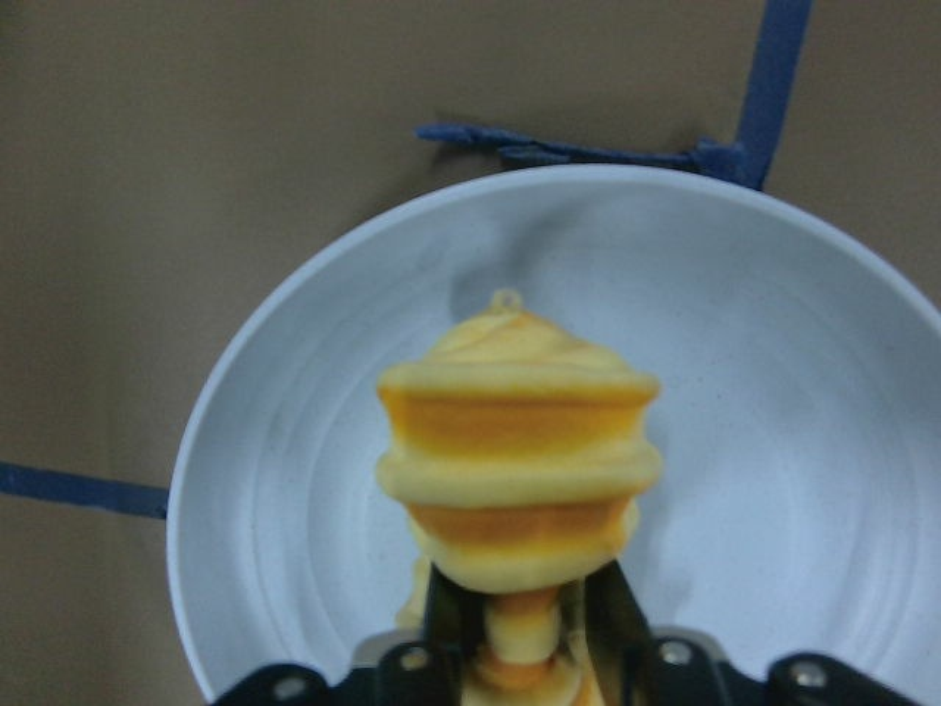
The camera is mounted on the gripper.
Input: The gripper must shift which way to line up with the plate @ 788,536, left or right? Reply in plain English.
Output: From the hand's current position, the plate @ 788,536 is to the right.
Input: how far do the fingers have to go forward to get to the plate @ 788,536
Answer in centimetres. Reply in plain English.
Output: The approach-axis offset between the TCP and the plate @ 788,536 is 2.3 cm.
